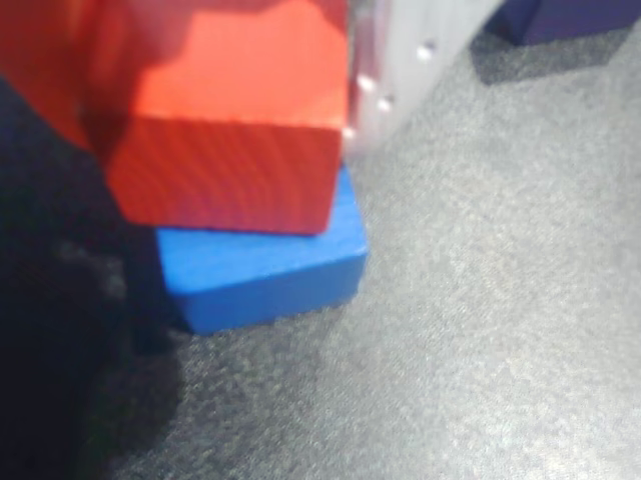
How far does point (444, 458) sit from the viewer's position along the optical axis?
0.12 m

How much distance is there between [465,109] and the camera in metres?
0.15

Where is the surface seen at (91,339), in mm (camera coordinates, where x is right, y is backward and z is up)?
(-50, -127, -20)

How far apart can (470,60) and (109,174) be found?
93 mm

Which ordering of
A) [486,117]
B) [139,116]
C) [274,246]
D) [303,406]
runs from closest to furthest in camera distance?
[139,116] → [274,246] → [303,406] → [486,117]

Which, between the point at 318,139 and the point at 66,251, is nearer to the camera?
the point at 318,139

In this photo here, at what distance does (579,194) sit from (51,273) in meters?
0.11

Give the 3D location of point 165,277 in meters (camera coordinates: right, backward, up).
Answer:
(-0.028, -0.102, -0.006)

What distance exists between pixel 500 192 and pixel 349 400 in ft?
0.18

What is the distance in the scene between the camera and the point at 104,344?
12.7 centimetres

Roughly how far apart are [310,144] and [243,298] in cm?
3.9

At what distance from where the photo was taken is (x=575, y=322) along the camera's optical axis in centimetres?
13.2

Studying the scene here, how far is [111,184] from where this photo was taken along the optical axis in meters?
0.09

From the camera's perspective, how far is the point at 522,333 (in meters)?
0.13

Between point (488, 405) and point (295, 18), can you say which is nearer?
point (295, 18)

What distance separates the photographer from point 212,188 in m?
0.09

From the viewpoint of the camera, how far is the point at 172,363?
0.13 meters

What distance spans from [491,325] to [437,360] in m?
0.01

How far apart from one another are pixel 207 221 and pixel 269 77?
0.03m

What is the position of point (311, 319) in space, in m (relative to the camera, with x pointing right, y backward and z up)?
(-0.006, -0.131, -0.016)

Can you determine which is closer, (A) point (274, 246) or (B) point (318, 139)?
(B) point (318, 139)

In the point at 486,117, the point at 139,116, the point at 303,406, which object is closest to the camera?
the point at 139,116

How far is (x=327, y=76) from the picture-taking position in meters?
0.08
